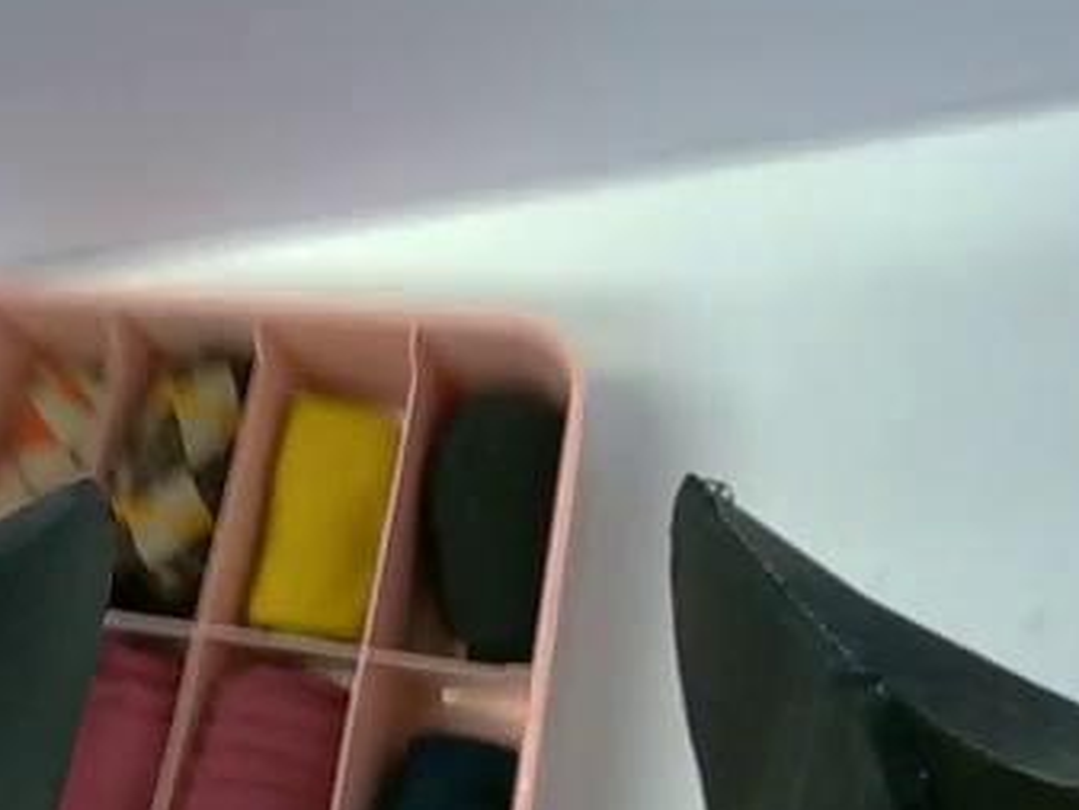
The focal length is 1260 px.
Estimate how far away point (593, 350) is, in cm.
48.0
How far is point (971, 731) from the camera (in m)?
0.077
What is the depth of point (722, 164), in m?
0.497
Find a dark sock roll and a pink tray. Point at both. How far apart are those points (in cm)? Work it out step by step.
Dark sock roll: pixel (491, 481), depth ≈ 41.6 cm
Pink tray: pixel (414, 686), depth ≈ 40.6 cm
Offset across the image ≈ 7.0 cm
Depth offset = 41.6 − 40.6 = 1.0 cm
Distance = √(offset across the image² + depth offset²) = √(7.0² + 1.0²) = 7.1 cm
